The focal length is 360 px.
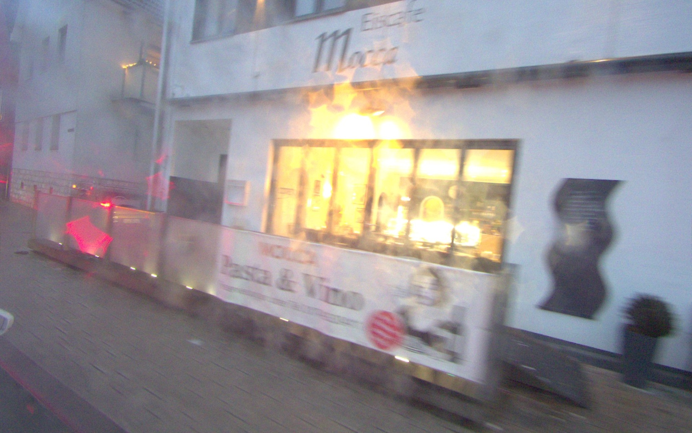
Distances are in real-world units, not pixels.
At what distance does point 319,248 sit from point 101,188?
11.7m

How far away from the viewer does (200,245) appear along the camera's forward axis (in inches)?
170

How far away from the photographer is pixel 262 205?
22.4 feet

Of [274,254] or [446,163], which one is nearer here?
[274,254]

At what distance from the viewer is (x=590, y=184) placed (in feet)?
13.8

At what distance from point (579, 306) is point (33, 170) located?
18.1 meters

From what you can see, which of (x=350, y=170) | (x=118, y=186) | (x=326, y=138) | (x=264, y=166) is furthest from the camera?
(x=118, y=186)

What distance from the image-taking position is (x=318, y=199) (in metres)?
9.67

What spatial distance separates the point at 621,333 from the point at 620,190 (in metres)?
1.58

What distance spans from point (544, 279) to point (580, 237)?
2.08ft

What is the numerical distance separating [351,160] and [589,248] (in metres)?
7.58

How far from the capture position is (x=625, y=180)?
4.08 meters

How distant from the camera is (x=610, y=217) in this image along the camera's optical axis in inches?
162

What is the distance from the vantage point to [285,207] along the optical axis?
871 cm

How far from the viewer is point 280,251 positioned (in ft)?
11.9

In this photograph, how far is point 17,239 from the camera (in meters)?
7.88

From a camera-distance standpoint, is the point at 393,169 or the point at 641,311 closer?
the point at 641,311

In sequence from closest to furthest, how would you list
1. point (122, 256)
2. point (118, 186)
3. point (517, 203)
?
point (517, 203) < point (122, 256) < point (118, 186)

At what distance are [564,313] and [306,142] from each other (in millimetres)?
4675

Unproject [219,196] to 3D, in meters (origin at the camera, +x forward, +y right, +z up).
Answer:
(8.99, -3.23, 0.71)

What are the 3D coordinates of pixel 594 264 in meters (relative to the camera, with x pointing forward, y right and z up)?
(4.18, 2.90, -0.43)

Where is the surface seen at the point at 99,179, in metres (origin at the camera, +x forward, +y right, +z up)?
(11.85, -8.26, 1.51)

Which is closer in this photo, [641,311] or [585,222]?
[641,311]
